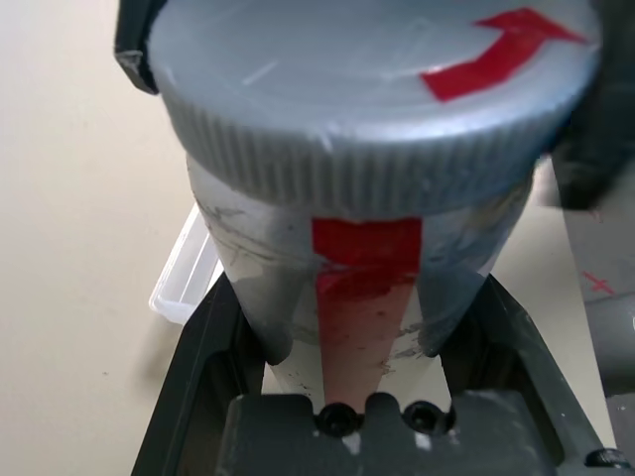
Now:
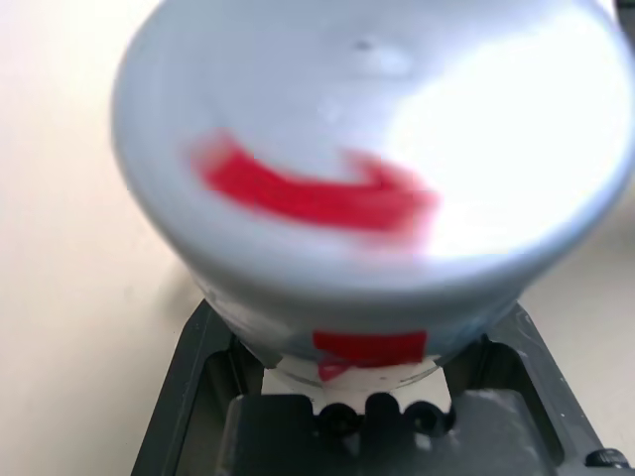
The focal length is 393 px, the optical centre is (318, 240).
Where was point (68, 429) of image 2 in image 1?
out of view
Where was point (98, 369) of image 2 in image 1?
[74, 447]
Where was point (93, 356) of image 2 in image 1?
[68, 435]
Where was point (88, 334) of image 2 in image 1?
[62, 414]
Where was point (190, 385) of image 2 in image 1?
on the gripper
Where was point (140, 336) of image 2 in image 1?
[112, 409]
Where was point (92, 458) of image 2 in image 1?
out of view
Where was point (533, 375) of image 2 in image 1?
on the gripper
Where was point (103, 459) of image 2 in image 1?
out of view
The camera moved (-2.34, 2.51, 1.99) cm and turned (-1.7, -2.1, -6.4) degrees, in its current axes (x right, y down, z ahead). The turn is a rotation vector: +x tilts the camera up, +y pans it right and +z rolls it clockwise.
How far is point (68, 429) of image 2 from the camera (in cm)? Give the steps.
Match in image 1: out of view, so can't triangulate
Depth by eye ≈ 18.0 cm
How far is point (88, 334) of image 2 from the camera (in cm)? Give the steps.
Match in image 1: (62, 414)
Lens distortion: small
Without the rotation = (62, 414) rotated by (1.7, 2.1, 6.4) degrees = (68, 369)
Parallax in y = 369 − 334 = 35 px
Pixels from centre = 369 − 240 = 129 px
Depth = (focal length × move down − pixels from centre × move ahead) ÷ parallax = (393 × 2.51 − 129 × 1.99) ÷ 35 = (986.43 − 256.71) ÷ 35 = 729.72 ÷ 35 = 20.8 cm
